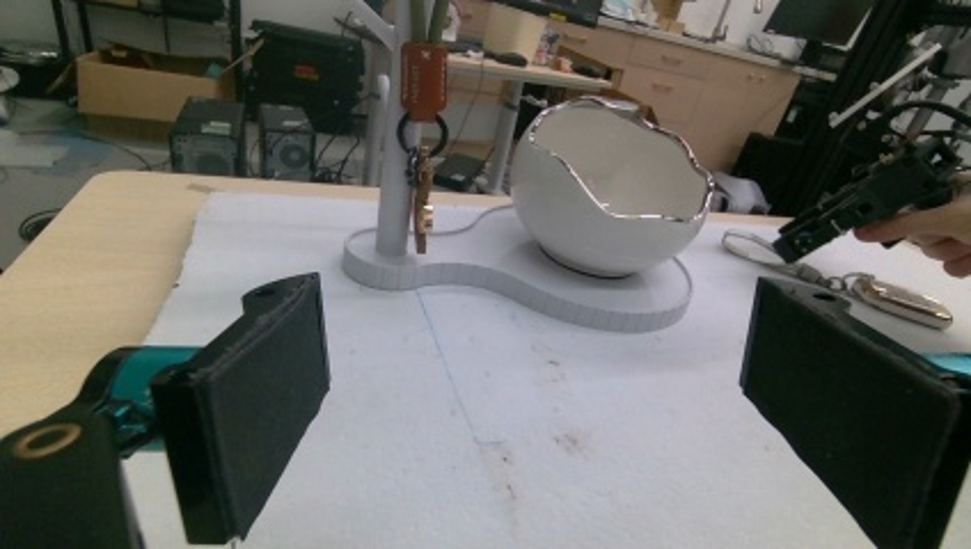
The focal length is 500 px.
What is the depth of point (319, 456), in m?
0.192
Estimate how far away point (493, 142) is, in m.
2.157
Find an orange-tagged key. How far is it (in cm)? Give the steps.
Location: (422, 56)
Edge pixels: (423, 44), (423, 120)
Span in the image = 120 - 44 = 76 px
True span ≈ 3.6 cm
Distance from the camera = focal length · true span / span in the image = 500 · 3.6 / 76 = 23.7 cm
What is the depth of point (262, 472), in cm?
7.0
